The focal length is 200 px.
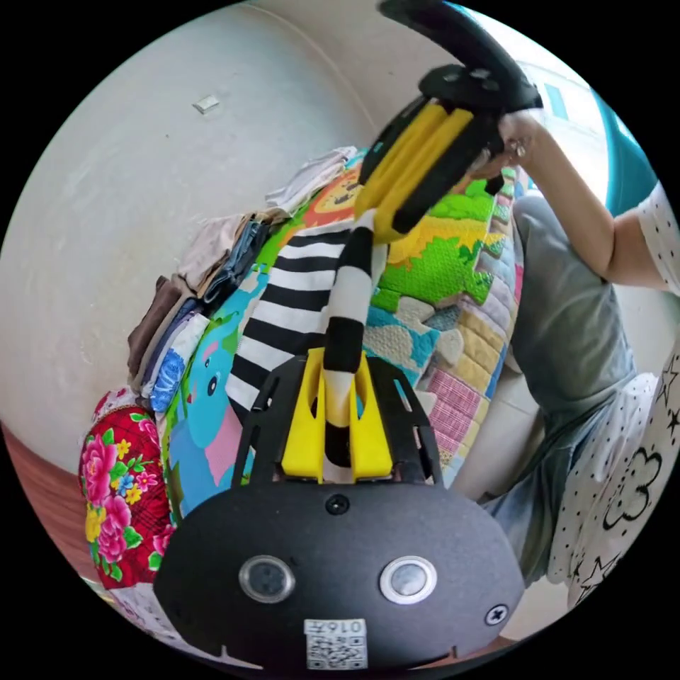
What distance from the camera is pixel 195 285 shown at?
55.6cm

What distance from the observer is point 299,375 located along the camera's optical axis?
0.319 feet

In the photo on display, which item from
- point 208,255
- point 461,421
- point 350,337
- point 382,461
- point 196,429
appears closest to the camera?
point 382,461

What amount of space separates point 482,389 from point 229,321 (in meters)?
0.607

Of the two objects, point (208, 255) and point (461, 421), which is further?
point (208, 255)

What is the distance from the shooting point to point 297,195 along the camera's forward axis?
1.974 feet

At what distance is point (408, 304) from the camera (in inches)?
9.09

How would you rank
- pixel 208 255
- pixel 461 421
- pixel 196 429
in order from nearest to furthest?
pixel 461 421 < pixel 196 429 < pixel 208 255

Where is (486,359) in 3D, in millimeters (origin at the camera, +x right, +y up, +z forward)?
(188, -17, 219)

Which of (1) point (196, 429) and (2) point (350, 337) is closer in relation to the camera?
(2) point (350, 337)

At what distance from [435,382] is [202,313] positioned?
77.0 centimetres

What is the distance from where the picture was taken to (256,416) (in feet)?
0.251

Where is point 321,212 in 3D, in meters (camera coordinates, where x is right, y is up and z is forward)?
(-0.060, 0.396, 0.514)

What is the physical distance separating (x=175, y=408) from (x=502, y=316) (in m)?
0.894

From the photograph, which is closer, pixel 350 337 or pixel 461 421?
pixel 350 337

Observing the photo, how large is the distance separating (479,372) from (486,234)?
201 millimetres

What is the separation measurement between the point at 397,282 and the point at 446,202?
0.715 ft

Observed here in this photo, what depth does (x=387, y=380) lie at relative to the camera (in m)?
0.095

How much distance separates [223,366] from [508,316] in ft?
1.908

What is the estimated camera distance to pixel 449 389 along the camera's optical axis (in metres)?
0.213

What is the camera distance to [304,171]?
0.688 metres

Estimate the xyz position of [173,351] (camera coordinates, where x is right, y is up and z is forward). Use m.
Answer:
(-0.586, -0.018, 0.547)

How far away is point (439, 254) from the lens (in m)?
0.241
